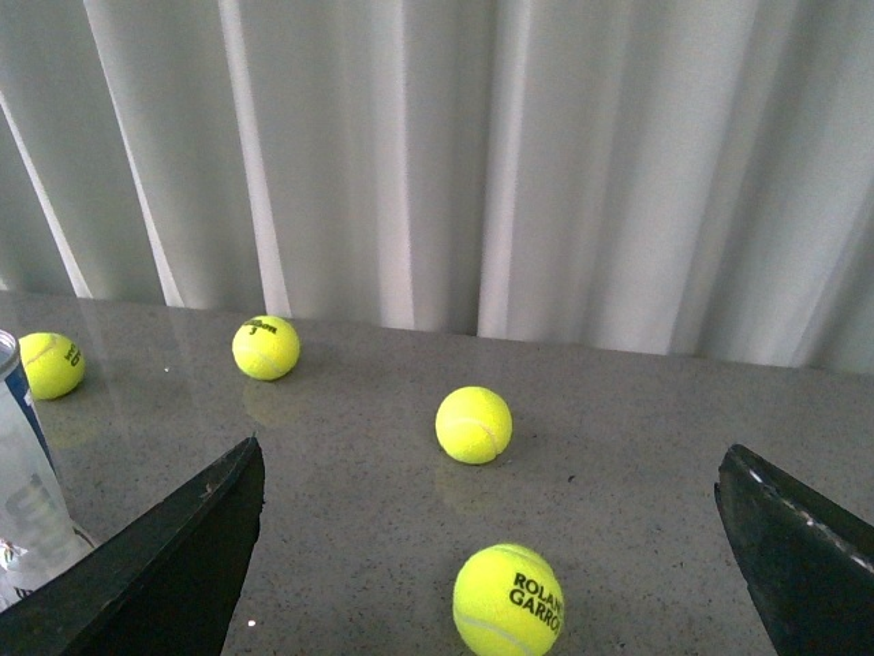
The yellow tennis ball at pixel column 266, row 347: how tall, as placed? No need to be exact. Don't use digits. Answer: Six centimetres
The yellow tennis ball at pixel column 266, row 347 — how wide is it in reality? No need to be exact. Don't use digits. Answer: Seven centimetres
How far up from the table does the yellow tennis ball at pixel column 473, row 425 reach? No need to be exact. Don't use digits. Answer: Six centimetres
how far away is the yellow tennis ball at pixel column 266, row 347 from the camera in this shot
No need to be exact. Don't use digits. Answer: Fifty-six centimetres
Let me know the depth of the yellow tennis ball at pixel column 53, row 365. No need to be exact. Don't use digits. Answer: Fifty-three centimetres
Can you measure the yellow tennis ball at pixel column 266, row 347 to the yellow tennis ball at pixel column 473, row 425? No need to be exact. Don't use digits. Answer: Twenty-four centimetres
